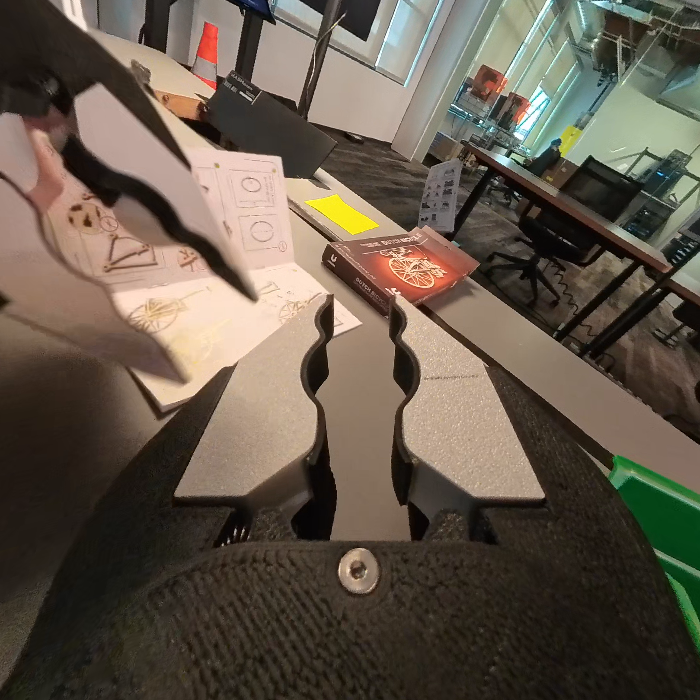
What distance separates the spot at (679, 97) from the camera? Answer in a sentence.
The camera sees the spot at (679, 97) at a depth of 13.7 feet.
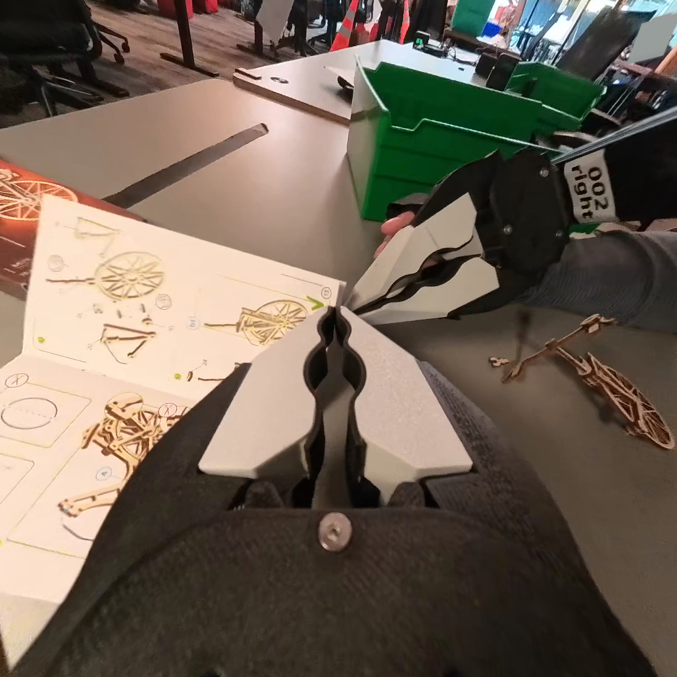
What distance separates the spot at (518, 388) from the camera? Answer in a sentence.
The camera sees the spot at (518, 388) at a depth of 0.7 feet.
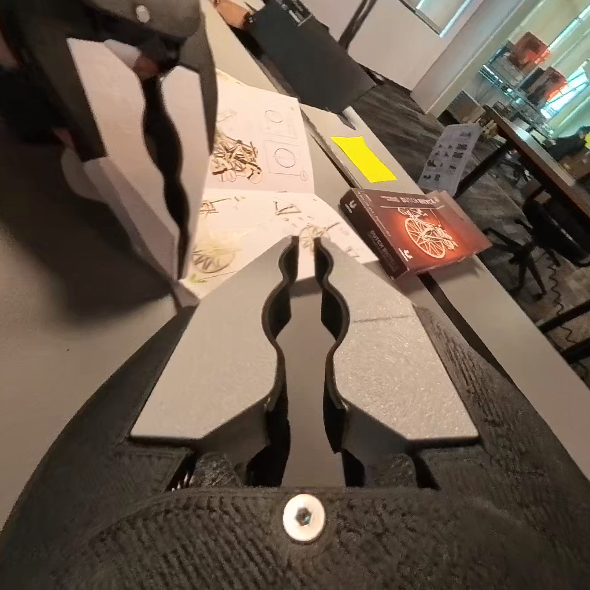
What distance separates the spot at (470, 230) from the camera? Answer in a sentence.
The camera sees the spot at (470, 230) at a depth of 1.4 feet.
